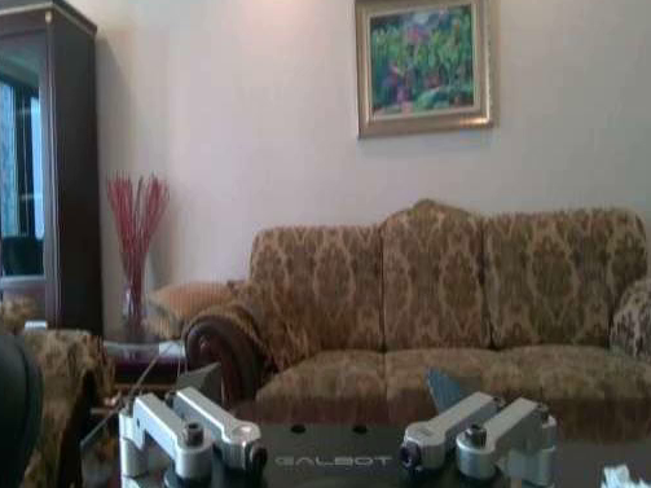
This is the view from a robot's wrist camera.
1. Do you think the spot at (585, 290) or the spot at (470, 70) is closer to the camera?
The spot at (585, 290)
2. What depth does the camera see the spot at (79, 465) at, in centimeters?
133 cm
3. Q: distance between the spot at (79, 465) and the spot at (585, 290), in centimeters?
226 cm
